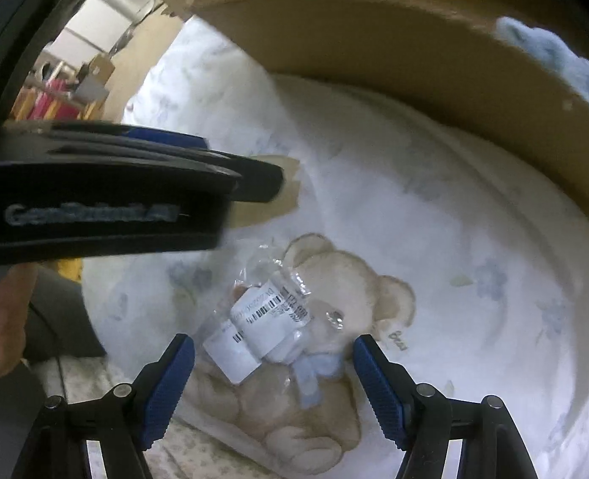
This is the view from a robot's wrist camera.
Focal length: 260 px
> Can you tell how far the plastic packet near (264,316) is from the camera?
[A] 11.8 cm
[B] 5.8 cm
A
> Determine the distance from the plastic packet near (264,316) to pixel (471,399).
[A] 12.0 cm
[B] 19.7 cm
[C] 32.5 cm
A
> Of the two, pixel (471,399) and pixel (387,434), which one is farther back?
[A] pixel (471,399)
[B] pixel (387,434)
A
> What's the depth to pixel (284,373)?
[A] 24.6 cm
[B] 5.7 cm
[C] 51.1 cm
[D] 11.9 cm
D
